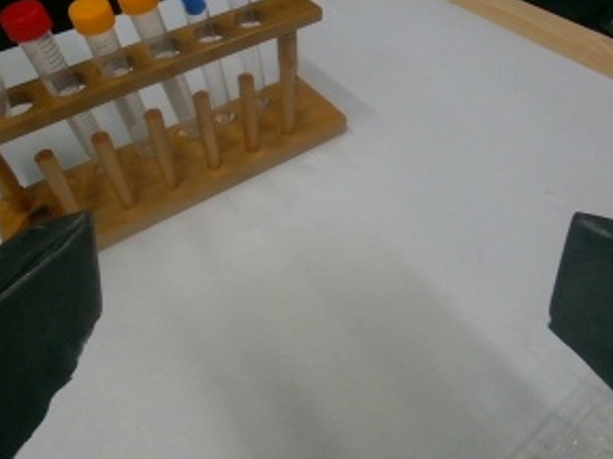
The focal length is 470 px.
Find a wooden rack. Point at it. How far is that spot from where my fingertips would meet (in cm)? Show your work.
Where the fingertips would meet: at (313, 229), depth ≈ 11.2 cm
Wooden rack: at (135, 188), depth ≈ 30.2 cm
Forward = object depth - fingertip depth = 30.2 - 11.2 = 19.0 cm
Right of the fingertips ≈ -10.1 cm
Down from the fingertips ≈ -1.5 cm
Total distance = √(forward² + right² + down²) = √(19.0² + (-10.1)² + (-1.5)²) = 21.6 cm
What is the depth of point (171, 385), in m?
0.23
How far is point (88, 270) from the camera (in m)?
0.08
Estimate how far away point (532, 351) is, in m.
0.23
